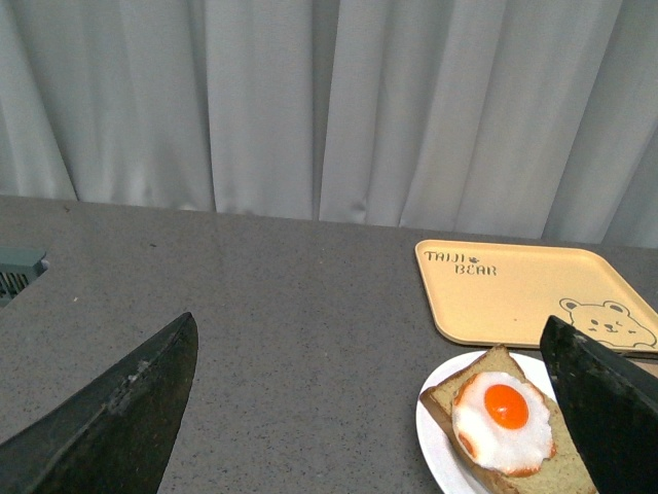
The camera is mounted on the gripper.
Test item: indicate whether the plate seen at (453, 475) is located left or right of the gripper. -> right
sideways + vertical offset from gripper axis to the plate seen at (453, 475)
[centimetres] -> 9.4cm to the right, then 26.4cm down
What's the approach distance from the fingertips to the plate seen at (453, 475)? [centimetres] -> 12.2cm
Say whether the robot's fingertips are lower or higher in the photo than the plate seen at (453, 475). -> higher
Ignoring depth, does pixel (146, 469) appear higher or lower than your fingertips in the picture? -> lower
